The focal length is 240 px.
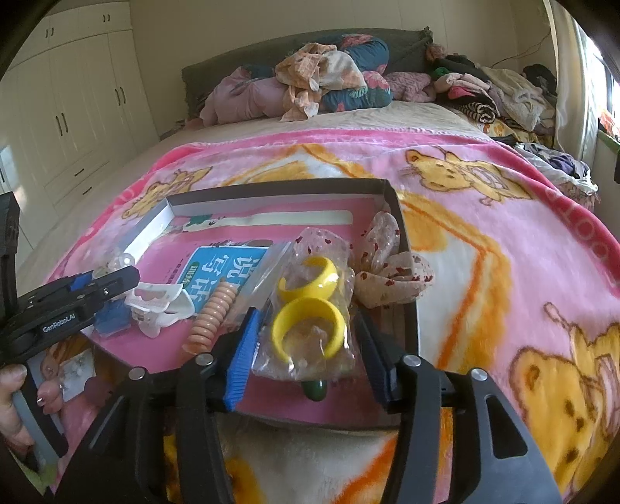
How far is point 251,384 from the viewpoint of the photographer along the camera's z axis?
5.13 inches

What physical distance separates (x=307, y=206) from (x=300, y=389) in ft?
0.63

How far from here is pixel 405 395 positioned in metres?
0.06

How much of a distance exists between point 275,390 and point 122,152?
2.76 m

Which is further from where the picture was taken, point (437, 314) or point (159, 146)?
point (159, 146)

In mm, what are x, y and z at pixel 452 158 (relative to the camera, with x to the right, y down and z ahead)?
(270, -180, 356)

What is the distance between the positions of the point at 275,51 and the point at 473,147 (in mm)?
1764

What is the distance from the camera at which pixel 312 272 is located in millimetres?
135

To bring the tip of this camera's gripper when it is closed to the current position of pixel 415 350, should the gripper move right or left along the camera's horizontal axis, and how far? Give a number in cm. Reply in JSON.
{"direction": "right", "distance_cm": 5.0}

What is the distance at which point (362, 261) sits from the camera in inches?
6.18

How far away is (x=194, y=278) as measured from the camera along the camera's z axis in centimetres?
20.7

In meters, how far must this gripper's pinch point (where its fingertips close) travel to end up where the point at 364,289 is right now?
0.04

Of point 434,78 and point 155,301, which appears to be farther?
point 434,78

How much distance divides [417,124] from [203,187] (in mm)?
670

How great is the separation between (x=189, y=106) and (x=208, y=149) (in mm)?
1779

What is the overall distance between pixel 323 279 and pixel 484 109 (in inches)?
58.11

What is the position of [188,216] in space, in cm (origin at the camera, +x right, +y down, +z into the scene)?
(-17.0, -5.5, 30.7)

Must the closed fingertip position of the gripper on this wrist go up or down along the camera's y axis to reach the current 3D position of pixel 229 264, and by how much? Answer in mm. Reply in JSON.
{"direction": "up", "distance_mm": 27}

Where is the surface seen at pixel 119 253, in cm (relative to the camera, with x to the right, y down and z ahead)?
(-17.0, -0.1, 16.6)

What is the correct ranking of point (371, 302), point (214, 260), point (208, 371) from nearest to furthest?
point (208, 371), point (371, 302), point (214, 260)

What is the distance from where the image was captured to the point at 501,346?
11.1cm

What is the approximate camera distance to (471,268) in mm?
169

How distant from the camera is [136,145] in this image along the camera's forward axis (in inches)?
75.32

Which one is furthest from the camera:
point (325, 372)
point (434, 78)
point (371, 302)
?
point (434, 78)

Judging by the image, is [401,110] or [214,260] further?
[401,110]

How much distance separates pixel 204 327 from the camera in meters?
0.15

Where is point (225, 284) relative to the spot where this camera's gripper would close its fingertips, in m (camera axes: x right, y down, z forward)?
(-0.065, -0.014, 0.047)
